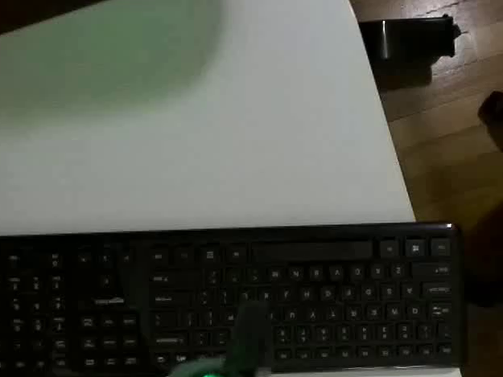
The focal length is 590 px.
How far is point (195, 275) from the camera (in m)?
0.545
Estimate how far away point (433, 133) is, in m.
1.286
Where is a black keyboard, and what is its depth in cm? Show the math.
Position in the image: (107, 305)
Edge pixels: (217, 230), (221, 352)
Size in pixels = √((221 − 217)² + (352 − 230)²) = 122 px
True size ≈ 11.5 cm
Distance = focal length × true size / size in pixels = 590 × 11.5 / 122 = 55.6 cm
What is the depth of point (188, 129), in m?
0.543
